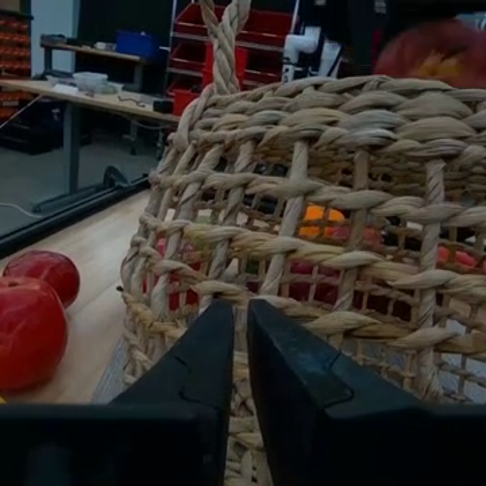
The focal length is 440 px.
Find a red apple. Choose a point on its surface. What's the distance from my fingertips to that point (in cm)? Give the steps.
Where the fingertips would meet: pixel (246, 322), depth ≈ 11.0 cm
Red apple: pixel (8, 330), depth ≈ 28.3 cm
Forward = object depth - fingertip depth = 28.3 - 11.0 = 17.3 cm
Right of the fingertips ≈ -13.8 cm
Down from the fingertips ≈ 3.6 cm
Distance = √(forward² + right² + down²) = √(17.3² + (-13.8)² + 3.6²) = 22.4 cm
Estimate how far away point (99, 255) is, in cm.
51.6
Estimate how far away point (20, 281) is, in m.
0.31
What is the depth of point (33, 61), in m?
4.04
